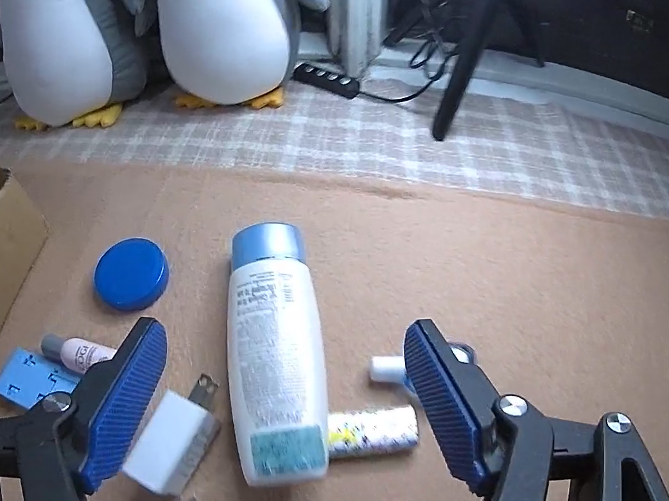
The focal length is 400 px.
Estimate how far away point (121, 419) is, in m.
0.070
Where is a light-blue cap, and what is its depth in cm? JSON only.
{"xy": [262, 240], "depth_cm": 22.6}
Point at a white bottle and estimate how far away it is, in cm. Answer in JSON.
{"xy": [276, 351], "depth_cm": 17.9}
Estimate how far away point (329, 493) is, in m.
0.159
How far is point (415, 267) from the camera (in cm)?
23.7
